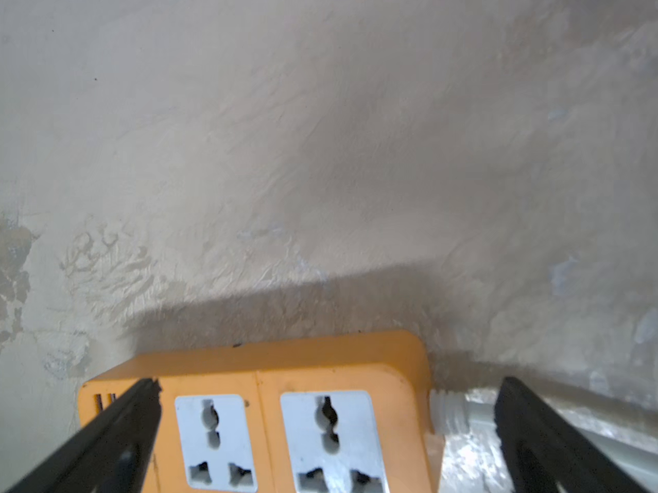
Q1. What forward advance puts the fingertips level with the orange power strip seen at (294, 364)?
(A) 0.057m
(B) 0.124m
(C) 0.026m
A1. (C)

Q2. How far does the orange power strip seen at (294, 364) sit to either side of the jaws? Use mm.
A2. left 13mm

